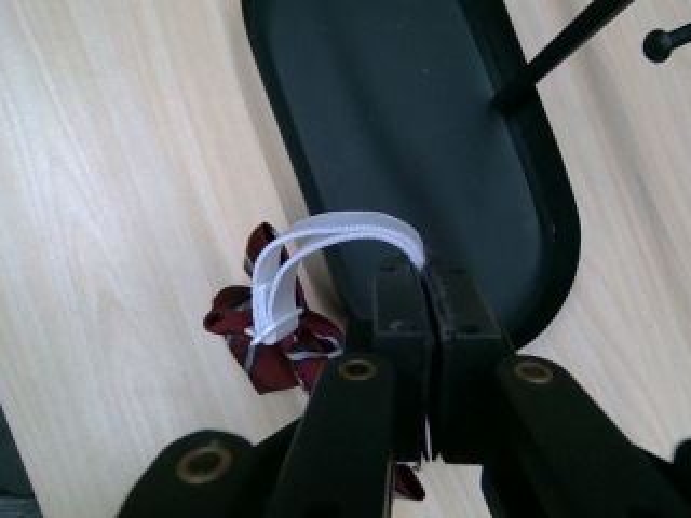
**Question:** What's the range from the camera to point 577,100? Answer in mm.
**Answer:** ~319 mm

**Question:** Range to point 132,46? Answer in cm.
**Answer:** ~28.6 cm

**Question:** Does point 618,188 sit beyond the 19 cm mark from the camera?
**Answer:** yes

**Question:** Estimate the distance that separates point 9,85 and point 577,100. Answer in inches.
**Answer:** ~14.0 in

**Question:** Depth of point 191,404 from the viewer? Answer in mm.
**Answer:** ~278 mm

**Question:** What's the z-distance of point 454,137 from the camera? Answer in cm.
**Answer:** ~30.3 cm

